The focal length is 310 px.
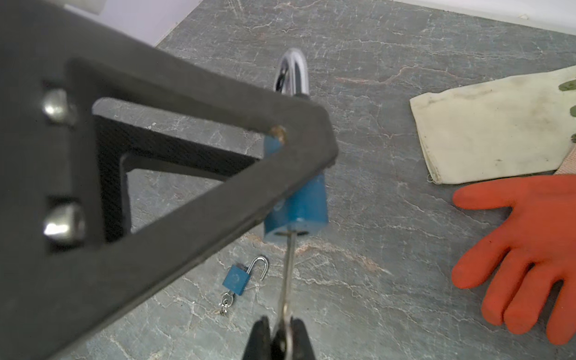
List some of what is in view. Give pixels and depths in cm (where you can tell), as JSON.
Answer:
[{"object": "thin metal key", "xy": [288, 278]}, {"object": "smaller blue padlock", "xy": [236, 278], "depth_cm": 36.6}]

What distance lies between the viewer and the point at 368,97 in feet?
1.508

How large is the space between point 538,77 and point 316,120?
46.2 cm

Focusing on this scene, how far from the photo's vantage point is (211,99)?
74mm

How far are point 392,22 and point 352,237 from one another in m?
0.362

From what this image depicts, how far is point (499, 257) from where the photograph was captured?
1.051 ft

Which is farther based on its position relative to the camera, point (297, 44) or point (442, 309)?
point (297, 44)

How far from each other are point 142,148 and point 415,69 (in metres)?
0.453

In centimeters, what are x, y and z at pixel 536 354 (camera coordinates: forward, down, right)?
(29.1, 14.2, 21.7)

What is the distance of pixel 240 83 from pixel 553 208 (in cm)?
36.8

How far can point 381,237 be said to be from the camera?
364 mm

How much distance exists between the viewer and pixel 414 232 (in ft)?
1.177

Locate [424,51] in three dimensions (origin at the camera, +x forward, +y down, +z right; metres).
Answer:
(0.477, -0.186, 0.209)

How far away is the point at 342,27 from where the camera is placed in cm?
54.2

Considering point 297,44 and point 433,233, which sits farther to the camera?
point 297,44

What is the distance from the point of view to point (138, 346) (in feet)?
1.193

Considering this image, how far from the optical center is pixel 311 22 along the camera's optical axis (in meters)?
0.568

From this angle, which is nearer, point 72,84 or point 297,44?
point 72,84
